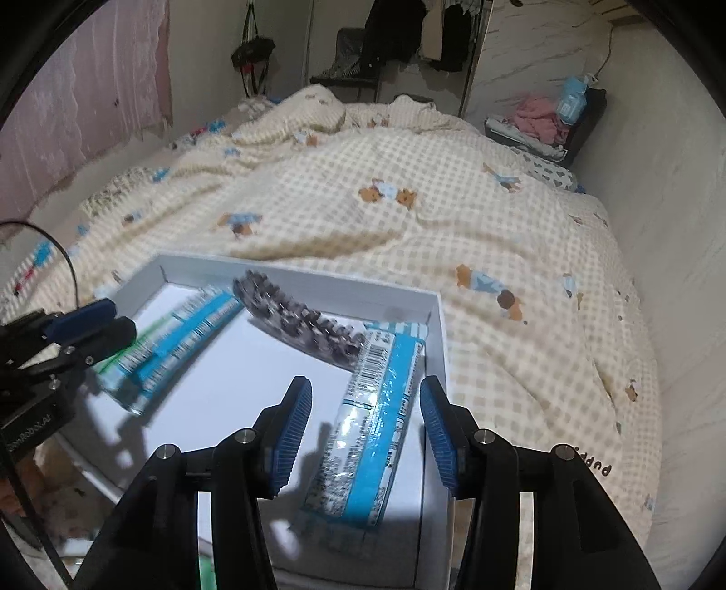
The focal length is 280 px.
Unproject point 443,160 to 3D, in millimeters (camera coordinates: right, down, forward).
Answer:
(122, -237, 384)

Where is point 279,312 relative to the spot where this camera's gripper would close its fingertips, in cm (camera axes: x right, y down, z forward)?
(-5.8, -3.6, 5.0)

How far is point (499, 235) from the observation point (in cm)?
29.7

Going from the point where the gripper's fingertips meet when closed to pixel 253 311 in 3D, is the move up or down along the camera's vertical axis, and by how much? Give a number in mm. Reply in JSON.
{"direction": "up", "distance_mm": 36}

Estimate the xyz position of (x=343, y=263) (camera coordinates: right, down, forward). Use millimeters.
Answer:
(-22, -48, 275)

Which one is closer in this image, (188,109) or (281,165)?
(281,165)

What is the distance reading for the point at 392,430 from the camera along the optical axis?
5.19 inches

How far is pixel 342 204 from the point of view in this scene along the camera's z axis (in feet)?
1.049

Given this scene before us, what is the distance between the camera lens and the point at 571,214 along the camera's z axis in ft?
1.730

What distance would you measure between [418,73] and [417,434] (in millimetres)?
2575

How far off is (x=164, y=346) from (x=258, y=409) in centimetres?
7.9

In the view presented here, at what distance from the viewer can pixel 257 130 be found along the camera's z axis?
23.68 inches

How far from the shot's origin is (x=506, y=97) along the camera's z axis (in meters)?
1.243

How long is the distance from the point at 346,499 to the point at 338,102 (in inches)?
37.80

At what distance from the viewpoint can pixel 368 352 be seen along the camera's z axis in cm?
15.8

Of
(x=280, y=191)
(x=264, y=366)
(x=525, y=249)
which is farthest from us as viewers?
(x=280, y=191)

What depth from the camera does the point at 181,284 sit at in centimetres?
22.9

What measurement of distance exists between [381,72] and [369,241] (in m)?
2.432

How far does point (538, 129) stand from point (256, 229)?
137.2cm

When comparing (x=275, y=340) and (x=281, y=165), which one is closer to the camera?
(x=275, y=340)

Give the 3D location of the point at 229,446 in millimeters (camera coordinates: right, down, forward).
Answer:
(-39, 39, 67)

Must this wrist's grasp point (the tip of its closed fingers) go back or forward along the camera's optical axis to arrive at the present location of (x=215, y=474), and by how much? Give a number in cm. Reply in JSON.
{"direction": "back", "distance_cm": 7.3}

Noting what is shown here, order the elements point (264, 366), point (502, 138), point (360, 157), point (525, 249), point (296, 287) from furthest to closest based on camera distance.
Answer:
point (502, 138), point (360, 157), point (525, 249), point (296, 287), point (264, 366)

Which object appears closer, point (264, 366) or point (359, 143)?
point (264, 366)

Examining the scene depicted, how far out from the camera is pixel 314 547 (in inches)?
3.92

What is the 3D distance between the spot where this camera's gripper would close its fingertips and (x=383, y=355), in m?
0.031
